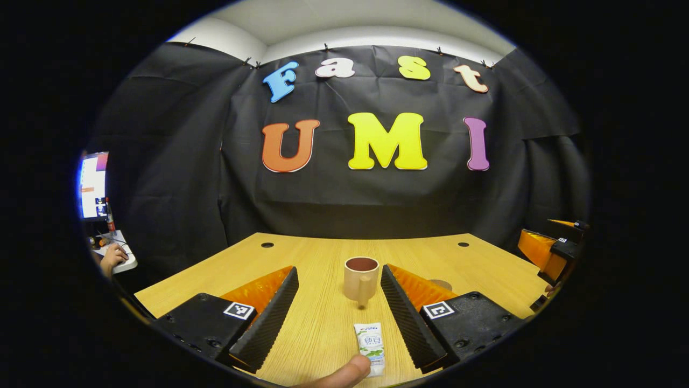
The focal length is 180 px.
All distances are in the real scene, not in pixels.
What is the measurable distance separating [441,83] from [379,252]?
105.7cm

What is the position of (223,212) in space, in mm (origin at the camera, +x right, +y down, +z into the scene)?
(-582, 85, 691)

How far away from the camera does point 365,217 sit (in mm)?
746

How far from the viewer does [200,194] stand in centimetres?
58.1

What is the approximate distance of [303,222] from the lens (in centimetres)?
77.1

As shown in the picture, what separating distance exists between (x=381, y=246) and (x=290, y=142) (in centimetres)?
66.7

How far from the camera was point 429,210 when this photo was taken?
729 mm

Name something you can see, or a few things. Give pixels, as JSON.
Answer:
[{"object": "lit monitor", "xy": [92, 186]}, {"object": "toothpaste", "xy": [370, 347]}, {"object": "cup", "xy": [361, 278]}]

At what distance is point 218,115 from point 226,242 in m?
0.750

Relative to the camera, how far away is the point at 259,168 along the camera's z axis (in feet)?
2.486

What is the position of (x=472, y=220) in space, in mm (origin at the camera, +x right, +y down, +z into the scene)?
(662, 136, 690)

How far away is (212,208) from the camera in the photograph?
25.25 inches

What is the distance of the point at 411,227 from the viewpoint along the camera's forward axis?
741mm

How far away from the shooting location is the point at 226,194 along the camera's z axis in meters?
0.701

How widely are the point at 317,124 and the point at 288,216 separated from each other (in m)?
0.514
